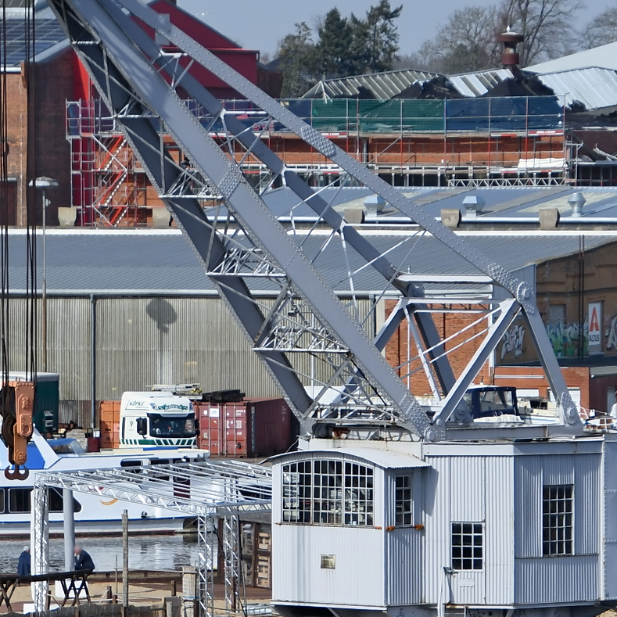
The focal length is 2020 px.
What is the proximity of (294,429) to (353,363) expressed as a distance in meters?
31.8

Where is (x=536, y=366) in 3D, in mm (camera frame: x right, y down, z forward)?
(6618, 1683, 58812)

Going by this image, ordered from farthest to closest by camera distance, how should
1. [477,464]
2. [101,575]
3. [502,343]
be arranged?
[502,343]
[101,575]
[477,464]

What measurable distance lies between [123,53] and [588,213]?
45.7 meters

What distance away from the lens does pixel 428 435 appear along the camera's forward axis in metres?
32.1

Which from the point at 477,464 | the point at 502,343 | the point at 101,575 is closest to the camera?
the point at 477,464

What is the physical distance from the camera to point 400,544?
31.6 meters

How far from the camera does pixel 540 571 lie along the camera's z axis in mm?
31919

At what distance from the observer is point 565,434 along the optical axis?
33.0 meters

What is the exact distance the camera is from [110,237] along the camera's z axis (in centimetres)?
7666

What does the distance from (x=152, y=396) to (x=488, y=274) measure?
97.9 ft

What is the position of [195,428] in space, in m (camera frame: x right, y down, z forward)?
(-3.49, 3.71, 62.09)

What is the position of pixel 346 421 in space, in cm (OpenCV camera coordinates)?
(62, 185, 3319)

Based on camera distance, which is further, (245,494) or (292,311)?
(245,494)

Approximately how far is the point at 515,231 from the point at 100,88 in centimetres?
3872

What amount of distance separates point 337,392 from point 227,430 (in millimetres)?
29433

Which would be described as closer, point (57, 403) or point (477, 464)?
point (477, 464)

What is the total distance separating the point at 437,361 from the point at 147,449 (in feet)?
81.7

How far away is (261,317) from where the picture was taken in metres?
34.5

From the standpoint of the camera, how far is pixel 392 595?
31.5m

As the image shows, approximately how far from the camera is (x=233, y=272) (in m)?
33.9

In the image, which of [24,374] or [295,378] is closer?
[295,378]

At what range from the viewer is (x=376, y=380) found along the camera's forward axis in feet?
107
